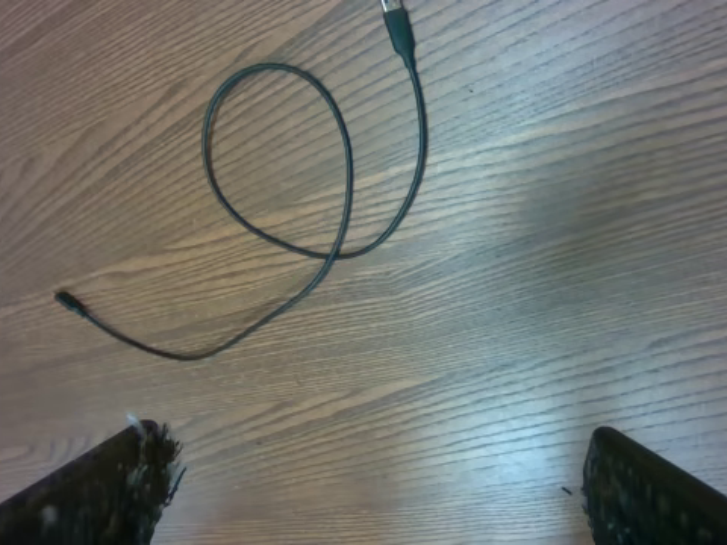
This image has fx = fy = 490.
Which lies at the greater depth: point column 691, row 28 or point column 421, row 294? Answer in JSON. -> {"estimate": "point column 421, row 294"}
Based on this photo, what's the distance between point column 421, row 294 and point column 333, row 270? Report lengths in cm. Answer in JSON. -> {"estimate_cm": 7.3}
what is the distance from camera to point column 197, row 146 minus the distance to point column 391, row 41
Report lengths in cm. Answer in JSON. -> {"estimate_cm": 7.4}
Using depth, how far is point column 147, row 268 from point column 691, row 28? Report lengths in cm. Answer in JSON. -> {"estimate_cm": 45.1}
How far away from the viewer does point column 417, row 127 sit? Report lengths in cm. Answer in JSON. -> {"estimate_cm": 34.2}
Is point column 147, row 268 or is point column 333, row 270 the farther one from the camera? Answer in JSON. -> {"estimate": "point column 147, row 268"}
